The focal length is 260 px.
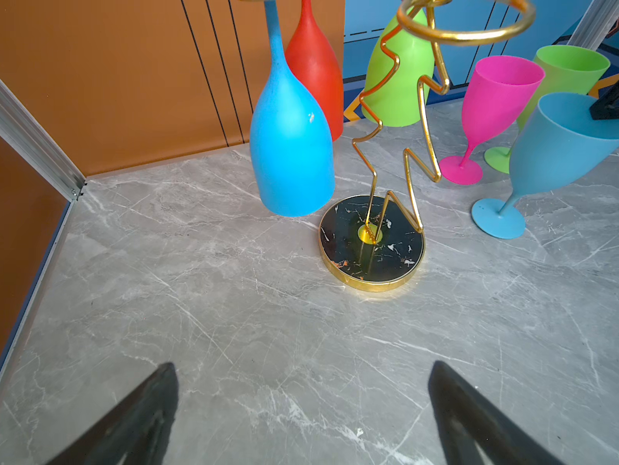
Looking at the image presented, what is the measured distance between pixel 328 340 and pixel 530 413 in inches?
8.55

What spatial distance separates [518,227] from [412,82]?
0.910 ft

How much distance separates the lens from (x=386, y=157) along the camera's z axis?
525mm

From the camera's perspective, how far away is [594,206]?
427 mm

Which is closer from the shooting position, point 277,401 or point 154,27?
point 277,401

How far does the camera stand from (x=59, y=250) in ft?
1.420

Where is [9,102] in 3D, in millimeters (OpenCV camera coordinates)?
(-514, -209, 431)

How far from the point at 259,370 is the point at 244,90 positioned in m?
0.483

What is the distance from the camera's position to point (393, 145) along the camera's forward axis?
1.791ft

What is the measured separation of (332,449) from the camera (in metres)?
0.267

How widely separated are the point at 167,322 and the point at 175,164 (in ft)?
1.081

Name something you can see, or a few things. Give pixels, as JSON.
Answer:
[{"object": "wine glass rack", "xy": [372, 245]}, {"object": "light blue wine glass", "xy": [561, 148]}, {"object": "green glass", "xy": [573, 64]}, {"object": "pink glass", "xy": [500, 95]}]

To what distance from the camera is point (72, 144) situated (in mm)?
516

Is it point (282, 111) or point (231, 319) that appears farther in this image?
point (231, 319)

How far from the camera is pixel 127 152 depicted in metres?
0.557

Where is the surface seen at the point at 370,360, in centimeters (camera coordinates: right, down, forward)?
(7.1, 14.1, 31.2)

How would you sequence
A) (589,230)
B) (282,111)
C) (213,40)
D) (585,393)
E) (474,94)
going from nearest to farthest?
(282,111) → (585,393) → (474,94) → (589,230) → (213,40)

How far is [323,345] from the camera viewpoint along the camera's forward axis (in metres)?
0.324
